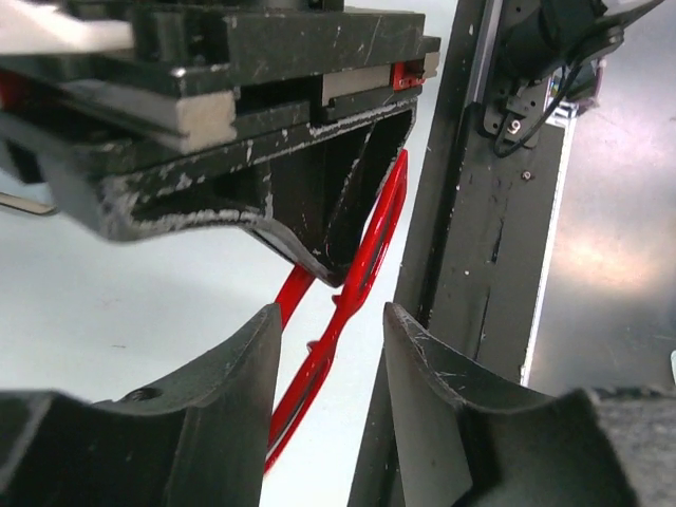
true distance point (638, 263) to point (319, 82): 54.5 cm
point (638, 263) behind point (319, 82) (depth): 40.5 cm
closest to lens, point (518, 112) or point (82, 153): Point (82, 153)
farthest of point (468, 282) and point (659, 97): Point (659, 97)
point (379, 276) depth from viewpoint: 40.8 cm
